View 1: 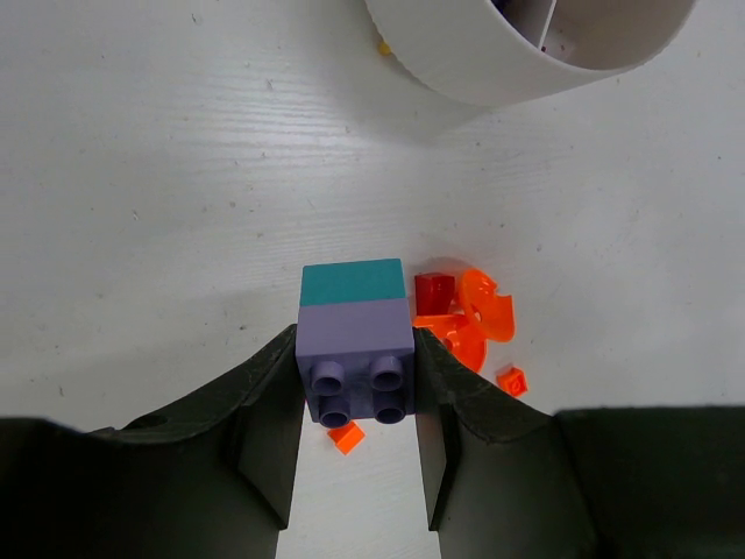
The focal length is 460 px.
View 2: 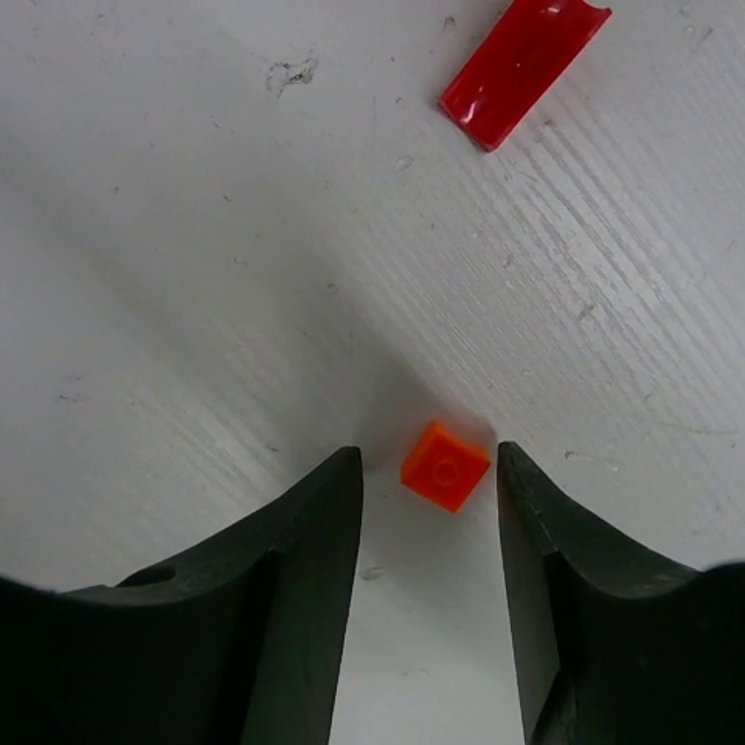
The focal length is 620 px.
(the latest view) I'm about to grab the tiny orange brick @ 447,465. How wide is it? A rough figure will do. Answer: 18mm.
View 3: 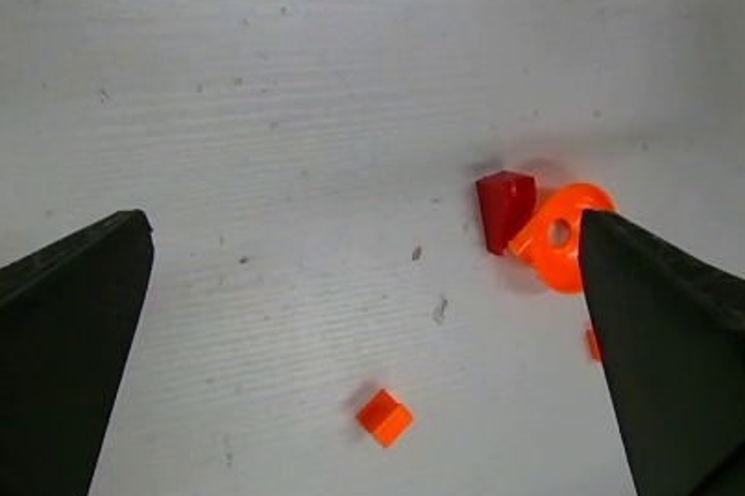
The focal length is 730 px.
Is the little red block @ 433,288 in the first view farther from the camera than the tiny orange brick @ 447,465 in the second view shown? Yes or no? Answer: Yes.
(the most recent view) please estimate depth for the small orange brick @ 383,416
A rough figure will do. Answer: 276mm.
